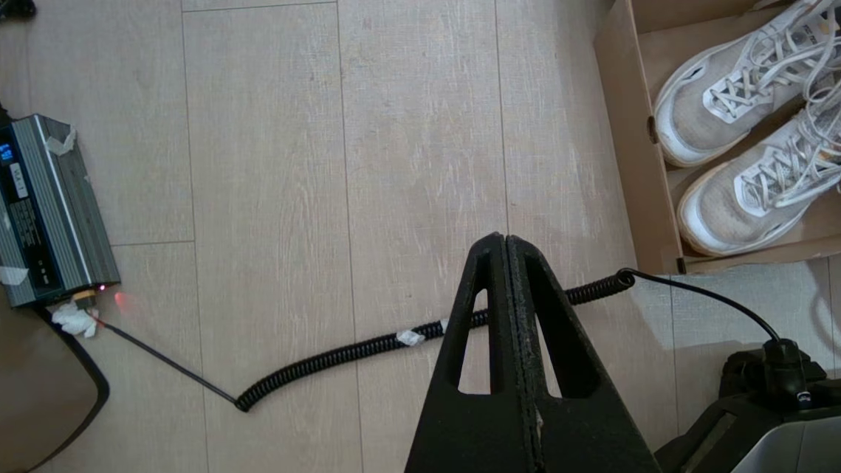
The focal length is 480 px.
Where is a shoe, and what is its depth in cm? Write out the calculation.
Position in the image: (749, 74)
Edges: (756, 30), (795, 98)
Size in pixels = sqrt((795 - 756)^2 + (98 - 30)^2) = 78 px
Real size: about 9.1 cm
Depth = focal length * real size / size in pixels = 480 * 9.1 / 78 = 56.0 cm
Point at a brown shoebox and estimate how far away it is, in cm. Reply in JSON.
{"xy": [657, 32], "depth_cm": 61.4}
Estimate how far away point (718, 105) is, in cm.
56.1
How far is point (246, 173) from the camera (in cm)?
62.1
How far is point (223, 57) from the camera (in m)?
0.620
